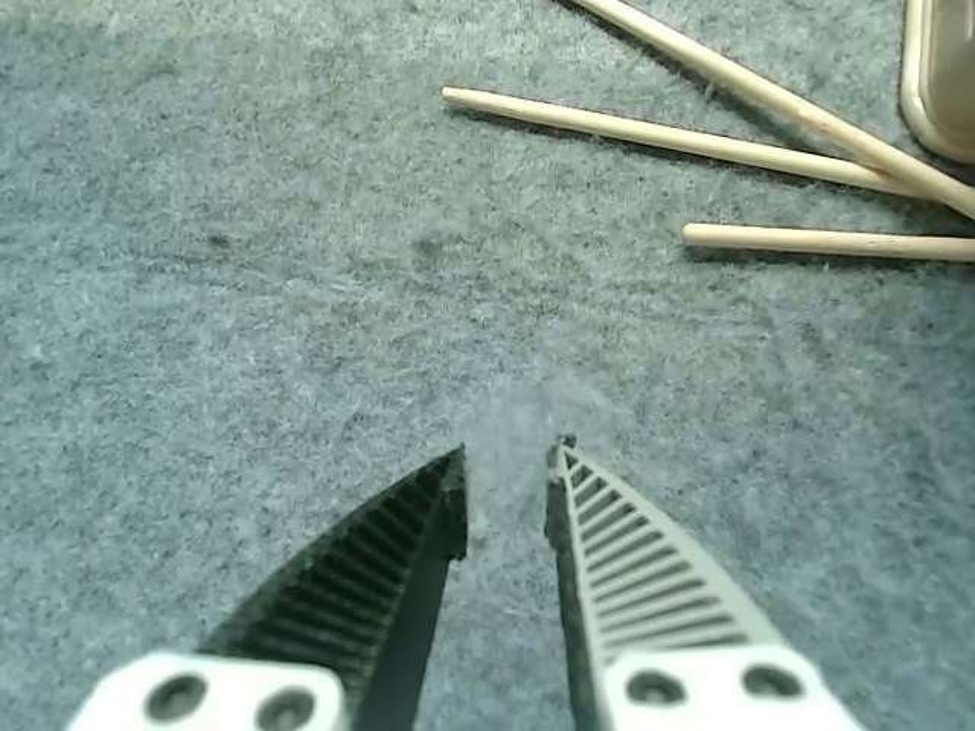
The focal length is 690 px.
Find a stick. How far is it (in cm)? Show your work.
Location: (672, 137)
Edges: (442, 93), (900, 183)
Apparent size = sqrt((900 - 442)^2 + (183 - 93)^2) = 467 px
Real size ≈ 12.4 cm
Depth = focal length * real size / apparent size = 690 * 12.4 / 467 = 18.3 cm
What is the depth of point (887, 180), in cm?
17.6
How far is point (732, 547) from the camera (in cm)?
16.1
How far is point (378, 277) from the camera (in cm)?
19.0
